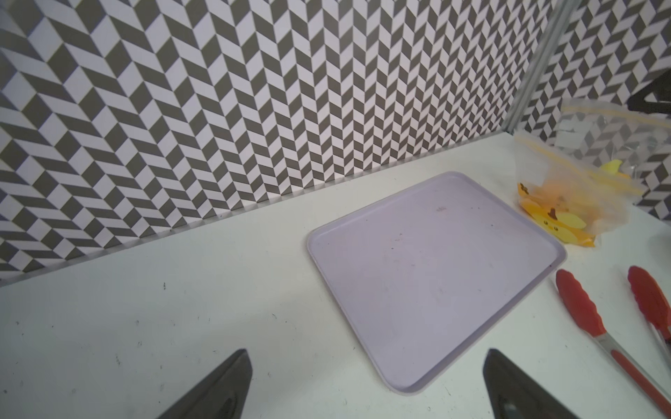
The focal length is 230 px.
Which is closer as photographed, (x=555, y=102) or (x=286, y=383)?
(x=286, y=383)

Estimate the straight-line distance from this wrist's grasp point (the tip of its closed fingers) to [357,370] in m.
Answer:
0.225

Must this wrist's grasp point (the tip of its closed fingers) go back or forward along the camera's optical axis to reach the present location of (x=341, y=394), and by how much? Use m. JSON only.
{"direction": "forward", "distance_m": 0.174}

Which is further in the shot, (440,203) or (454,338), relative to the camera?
(440,203)

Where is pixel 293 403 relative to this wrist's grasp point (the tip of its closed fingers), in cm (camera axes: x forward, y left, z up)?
(16.6, 6.3, -14.2)

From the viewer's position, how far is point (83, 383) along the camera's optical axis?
0.269m

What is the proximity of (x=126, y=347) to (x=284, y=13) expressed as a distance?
1.542 ft

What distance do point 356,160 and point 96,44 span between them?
430 millimetres

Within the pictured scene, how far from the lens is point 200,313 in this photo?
325mm

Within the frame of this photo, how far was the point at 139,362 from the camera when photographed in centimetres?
28.4

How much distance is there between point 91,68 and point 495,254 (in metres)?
0.619

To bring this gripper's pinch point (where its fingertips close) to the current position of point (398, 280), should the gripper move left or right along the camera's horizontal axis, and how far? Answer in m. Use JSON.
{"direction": "right", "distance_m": 0.077}

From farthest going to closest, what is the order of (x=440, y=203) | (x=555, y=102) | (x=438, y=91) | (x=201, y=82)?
(x=555, y=102) > (x=438, y=91) > (x=440, y=203) > (x=201, y=82)

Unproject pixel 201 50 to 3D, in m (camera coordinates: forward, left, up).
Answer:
(0.322, 0.202, 0.216)

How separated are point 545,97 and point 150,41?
89.1 cm

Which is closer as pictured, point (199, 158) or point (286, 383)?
point (286, 383)

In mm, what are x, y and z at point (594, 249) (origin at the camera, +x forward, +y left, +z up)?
(421, -441, -50)

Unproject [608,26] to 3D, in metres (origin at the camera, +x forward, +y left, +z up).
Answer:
(0.521, -0.576, 0.404)

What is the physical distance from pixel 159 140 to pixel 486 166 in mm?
678

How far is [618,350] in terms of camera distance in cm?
30.3

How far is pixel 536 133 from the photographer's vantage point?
0.709 metres

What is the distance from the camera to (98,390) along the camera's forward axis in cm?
26.5

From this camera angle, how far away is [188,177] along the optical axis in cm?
41.5

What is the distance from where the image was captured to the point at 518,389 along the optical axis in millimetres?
71

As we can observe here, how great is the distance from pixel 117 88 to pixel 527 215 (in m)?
0.698

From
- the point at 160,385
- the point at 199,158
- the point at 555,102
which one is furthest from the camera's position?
the point at 555,102

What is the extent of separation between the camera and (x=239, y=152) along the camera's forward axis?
42.9 cm
